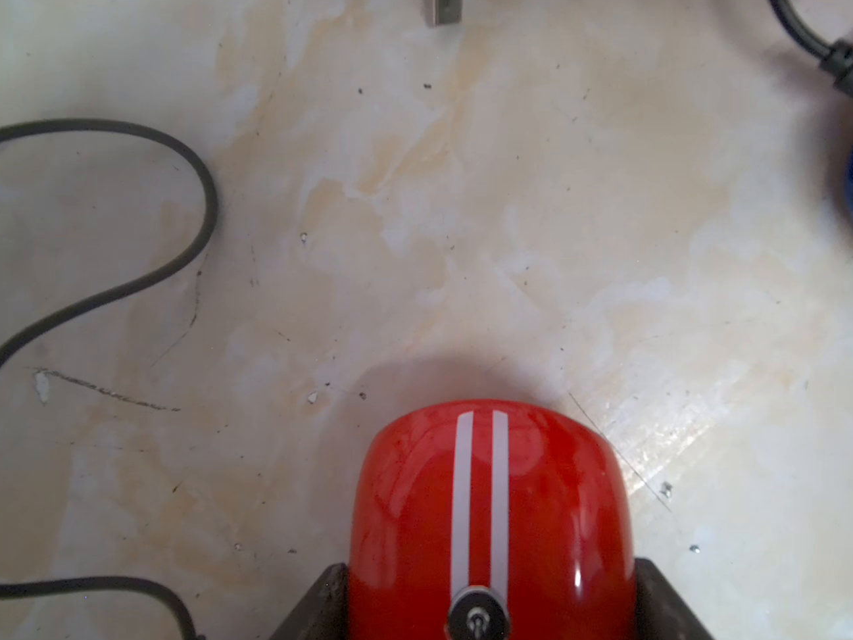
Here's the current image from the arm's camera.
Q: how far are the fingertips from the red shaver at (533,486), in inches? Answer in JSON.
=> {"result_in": 1.4}
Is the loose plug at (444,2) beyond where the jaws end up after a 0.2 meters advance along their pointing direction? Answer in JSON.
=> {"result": false}
